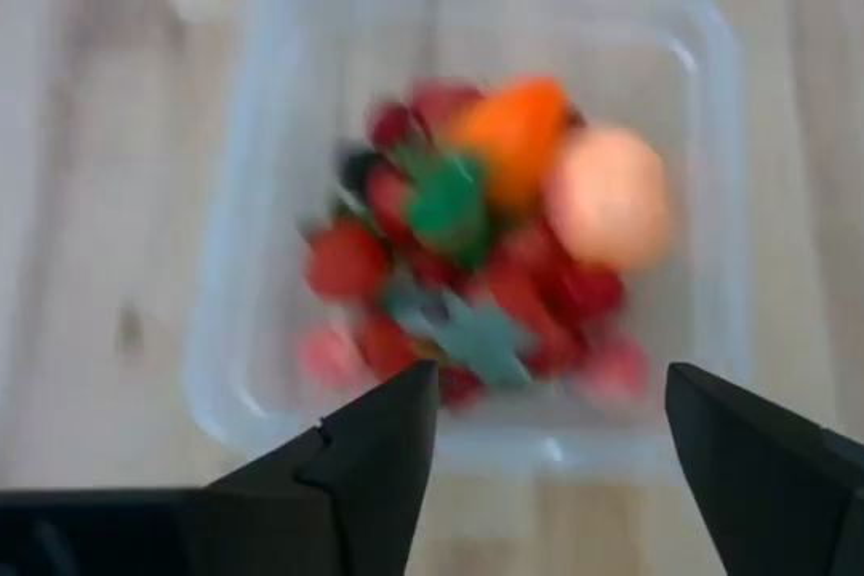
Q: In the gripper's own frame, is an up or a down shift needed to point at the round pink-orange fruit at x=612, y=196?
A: up
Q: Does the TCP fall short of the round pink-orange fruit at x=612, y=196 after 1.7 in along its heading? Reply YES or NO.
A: YES
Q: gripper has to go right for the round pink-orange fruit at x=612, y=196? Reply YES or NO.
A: YES
